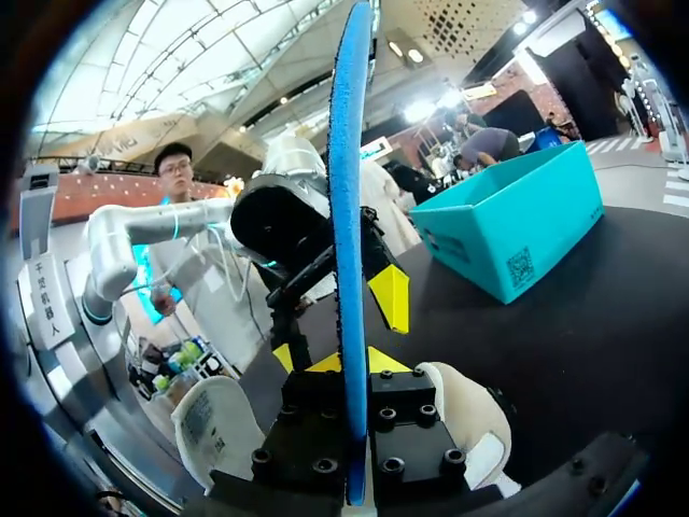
Point <473, 94> has a depth from the camera of four hundred thirteen centimetres.
Comparing how far point <235, 364> and point <507, 279> are from the camera, the nearer is point <507, 279>.
The depth of point <261, 123> is four hundred eighty-five centimetres.
The depth of point <490, 92> is three hundred eighty-nine centimetres.
Of point <370, 320> and point <470, 405>, the one nearer the lens is point <470, 405>.
